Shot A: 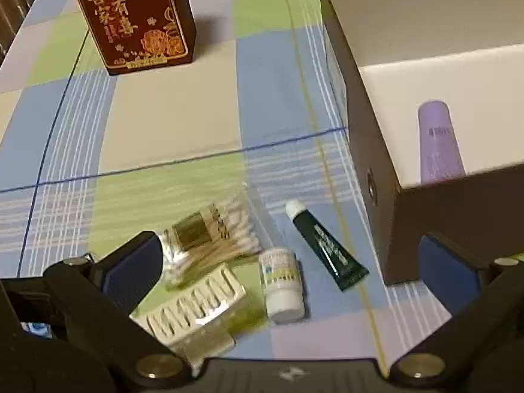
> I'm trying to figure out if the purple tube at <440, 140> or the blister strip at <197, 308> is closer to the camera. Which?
the blister strip
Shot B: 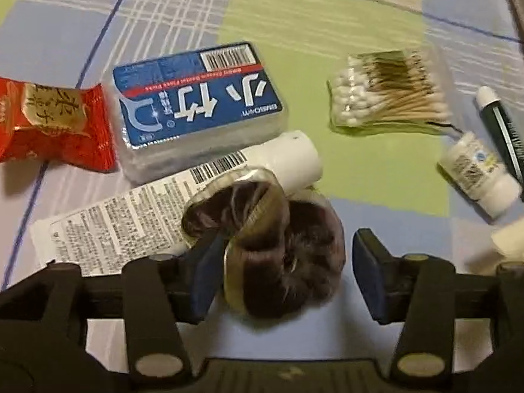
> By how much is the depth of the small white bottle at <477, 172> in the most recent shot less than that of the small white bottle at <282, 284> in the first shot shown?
0.054 m
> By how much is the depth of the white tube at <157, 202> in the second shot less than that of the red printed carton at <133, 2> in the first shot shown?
0.250 m
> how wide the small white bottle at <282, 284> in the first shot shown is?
~0.028 m
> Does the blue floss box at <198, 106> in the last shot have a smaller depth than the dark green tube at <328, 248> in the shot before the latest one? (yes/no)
yes
